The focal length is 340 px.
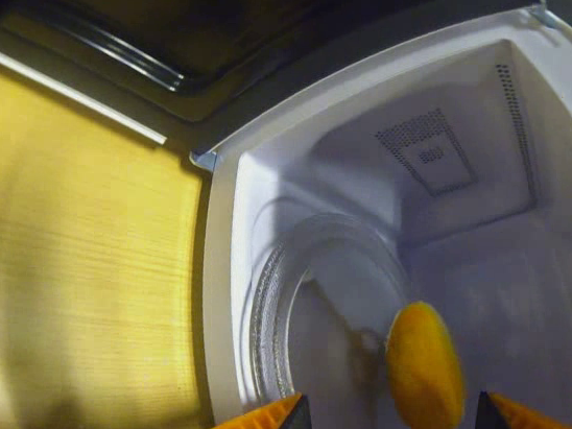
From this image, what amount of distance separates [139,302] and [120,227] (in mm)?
61

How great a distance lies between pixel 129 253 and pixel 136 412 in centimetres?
12.1

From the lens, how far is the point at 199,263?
262 millimetres

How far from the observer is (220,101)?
0.247 meters

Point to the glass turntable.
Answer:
(312, 350)

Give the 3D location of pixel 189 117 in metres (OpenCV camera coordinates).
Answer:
(-0.082, -0.088, 0.253)

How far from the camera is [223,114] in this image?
0.258 m

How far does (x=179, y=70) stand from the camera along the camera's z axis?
224 millimetres

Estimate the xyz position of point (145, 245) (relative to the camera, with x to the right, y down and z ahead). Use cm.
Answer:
(-10.7, 2.1, 23.4)

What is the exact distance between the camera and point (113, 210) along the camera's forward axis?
225mm

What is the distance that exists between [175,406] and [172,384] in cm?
1.8

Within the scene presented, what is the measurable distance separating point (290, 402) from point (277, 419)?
0.060 feet

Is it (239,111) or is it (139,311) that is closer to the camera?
(139,311)

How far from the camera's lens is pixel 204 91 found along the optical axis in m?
0.236

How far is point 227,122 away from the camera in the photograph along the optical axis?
0.872 ft

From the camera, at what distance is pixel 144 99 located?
229mm
